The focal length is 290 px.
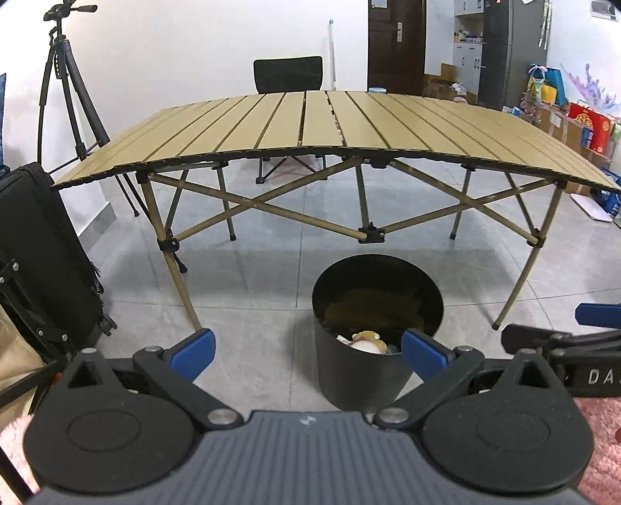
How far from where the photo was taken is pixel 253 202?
1.558ft

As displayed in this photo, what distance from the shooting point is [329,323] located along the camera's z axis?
0.601 metres

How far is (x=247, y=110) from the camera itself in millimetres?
597

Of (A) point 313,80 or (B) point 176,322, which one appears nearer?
(B) point 176,322

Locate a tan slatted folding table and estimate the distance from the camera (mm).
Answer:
(331, 127), 438 mm

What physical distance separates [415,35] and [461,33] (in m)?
0.707

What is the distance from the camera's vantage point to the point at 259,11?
142.5 cm

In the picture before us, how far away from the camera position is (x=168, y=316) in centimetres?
77.5

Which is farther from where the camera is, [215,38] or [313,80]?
[215,38]

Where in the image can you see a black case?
[41,249]

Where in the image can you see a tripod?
[68,96]

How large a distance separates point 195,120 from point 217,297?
50.1cm

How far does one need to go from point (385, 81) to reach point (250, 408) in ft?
14.268

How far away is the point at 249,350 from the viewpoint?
69.2 cm

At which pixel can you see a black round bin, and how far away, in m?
(360, 374), 0.431 m

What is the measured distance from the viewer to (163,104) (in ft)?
5.955

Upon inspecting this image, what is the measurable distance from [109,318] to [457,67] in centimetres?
468.9

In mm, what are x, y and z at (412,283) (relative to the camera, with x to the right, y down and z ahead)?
(191, 58, 523)

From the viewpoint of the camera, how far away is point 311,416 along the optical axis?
0.059 meters

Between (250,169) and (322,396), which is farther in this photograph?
(250,169)

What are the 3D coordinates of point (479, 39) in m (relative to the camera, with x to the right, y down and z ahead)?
(2.133, -2.714, 2.494)
